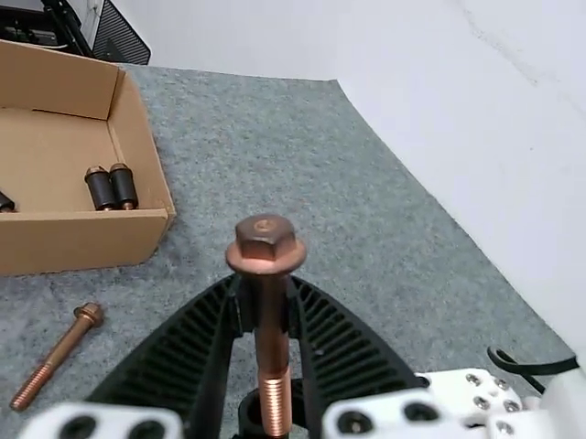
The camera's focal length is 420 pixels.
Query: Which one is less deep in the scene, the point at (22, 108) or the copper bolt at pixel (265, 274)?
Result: copper bolt at pixel (265, 274)
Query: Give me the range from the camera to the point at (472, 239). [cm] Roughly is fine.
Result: 61
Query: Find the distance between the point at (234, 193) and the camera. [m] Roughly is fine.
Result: 0.49
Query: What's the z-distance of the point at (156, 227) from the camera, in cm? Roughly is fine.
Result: 33
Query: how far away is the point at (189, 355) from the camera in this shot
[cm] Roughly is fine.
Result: 9
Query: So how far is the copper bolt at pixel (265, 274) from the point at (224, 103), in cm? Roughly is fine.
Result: 56
